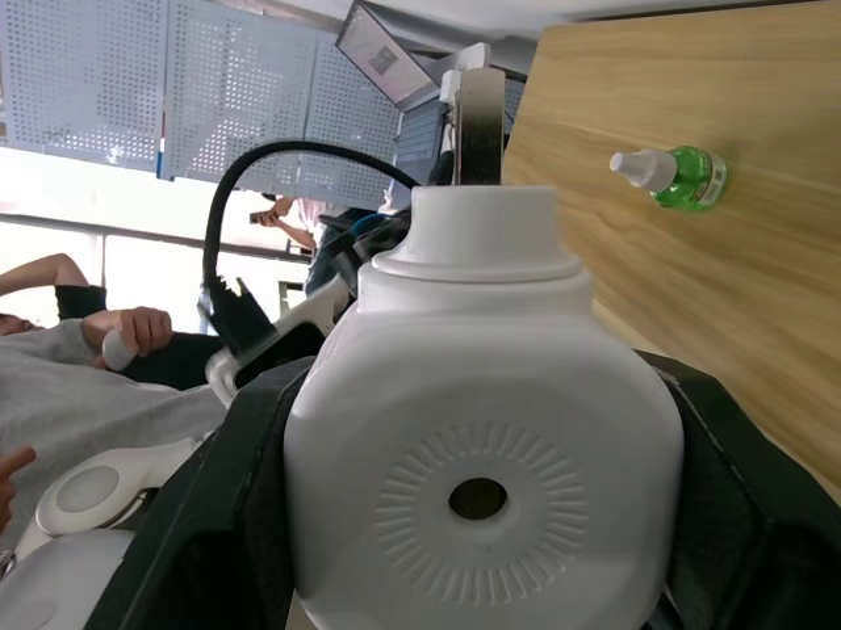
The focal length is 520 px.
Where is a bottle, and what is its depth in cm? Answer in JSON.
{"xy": [685, 177], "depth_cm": 34.9}
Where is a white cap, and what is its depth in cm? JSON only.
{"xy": [649, 169], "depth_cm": 34.6}
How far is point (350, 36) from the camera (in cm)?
107.6
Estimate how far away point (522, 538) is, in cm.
7.3
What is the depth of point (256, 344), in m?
0.20
